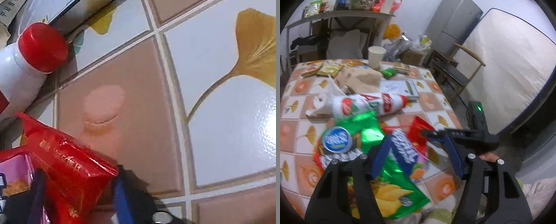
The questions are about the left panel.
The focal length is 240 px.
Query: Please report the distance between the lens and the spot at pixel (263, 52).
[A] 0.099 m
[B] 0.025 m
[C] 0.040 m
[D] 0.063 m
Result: A
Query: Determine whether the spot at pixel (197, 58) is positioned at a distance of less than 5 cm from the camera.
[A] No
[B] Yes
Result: A
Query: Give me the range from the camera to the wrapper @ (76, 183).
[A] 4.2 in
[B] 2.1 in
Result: A
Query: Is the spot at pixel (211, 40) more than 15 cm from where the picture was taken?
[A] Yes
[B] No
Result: B
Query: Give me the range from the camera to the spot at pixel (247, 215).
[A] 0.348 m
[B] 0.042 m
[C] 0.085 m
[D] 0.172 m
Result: C
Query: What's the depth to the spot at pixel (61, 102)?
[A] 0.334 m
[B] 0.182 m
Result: B
